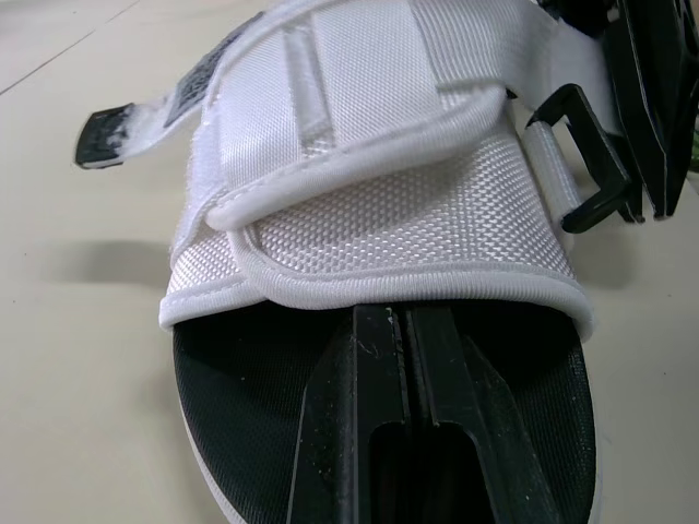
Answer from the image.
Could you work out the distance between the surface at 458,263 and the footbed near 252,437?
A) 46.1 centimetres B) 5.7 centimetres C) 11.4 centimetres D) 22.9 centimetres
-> B)
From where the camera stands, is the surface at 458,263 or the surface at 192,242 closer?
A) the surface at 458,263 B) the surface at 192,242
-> A)
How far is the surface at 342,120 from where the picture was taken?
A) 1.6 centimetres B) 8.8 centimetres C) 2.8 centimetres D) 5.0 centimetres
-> B)
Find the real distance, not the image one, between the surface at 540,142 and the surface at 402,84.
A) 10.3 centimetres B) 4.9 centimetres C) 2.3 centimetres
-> B)
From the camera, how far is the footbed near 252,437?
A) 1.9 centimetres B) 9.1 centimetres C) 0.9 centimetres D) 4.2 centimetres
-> B)
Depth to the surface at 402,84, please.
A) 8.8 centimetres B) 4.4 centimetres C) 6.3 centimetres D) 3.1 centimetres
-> A)
